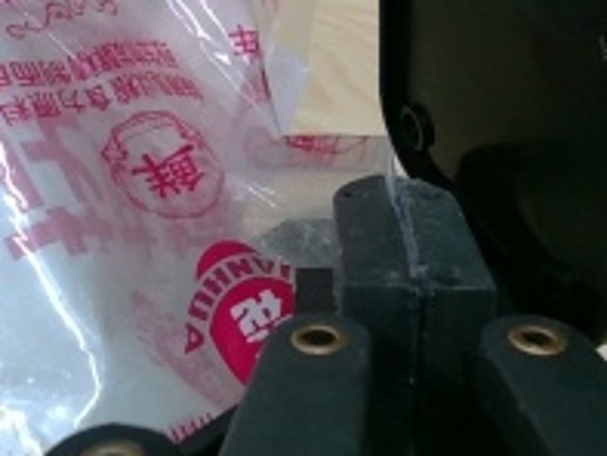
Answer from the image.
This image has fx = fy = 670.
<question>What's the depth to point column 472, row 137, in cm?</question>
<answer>Maybe 11.9cm.</answer>
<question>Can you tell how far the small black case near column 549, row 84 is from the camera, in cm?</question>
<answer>Approximately 9.4cm.</answer>
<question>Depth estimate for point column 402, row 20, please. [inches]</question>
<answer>Its depth is about 5.2in.</answer>
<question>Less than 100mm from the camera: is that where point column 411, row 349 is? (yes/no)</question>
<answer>Yes.</answer>
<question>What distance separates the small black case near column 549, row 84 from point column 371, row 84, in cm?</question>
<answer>The distance is about 21.5cm.</answer>
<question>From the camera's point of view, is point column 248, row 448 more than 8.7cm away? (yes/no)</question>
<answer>No.</answer>
